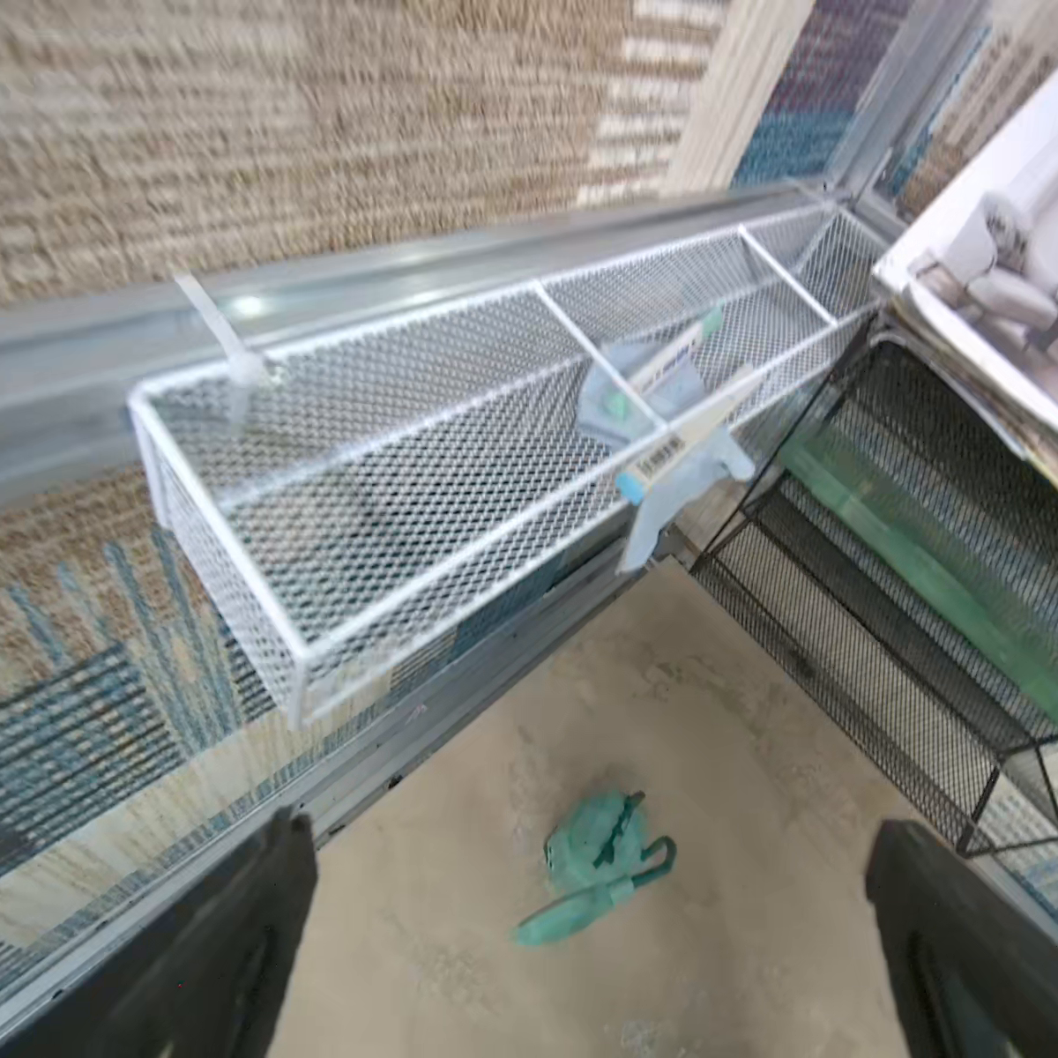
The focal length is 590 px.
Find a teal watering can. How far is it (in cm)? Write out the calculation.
Position in the image: (599, 853)
Opposite edges: (555, 829), (608, 911)
Size in pixels = √((608 - 555)² + (911 - 829)²) = 98 px
Physical size ≈ 6.7 cm
Depth = focal length · physical size / size in pixels = 590 · 6.7 / 98 = 40.3 cm
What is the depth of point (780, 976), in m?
0.472
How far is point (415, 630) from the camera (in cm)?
15.1
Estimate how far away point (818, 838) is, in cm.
55.1
